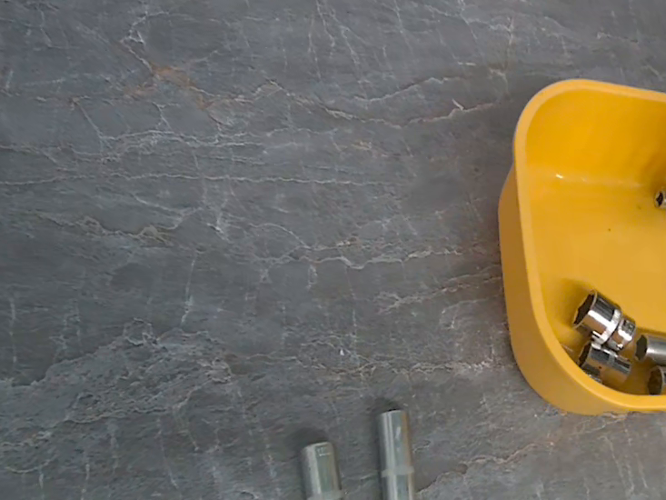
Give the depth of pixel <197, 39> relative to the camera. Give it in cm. Approximately 37.0cm
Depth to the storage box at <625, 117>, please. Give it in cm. Approximately 31.9cm
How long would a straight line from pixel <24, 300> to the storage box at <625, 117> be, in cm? Approximately 29.5cm
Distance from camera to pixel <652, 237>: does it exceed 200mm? Yes
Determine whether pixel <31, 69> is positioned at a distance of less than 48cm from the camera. Yes
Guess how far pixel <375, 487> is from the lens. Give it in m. Approximately 0.280m
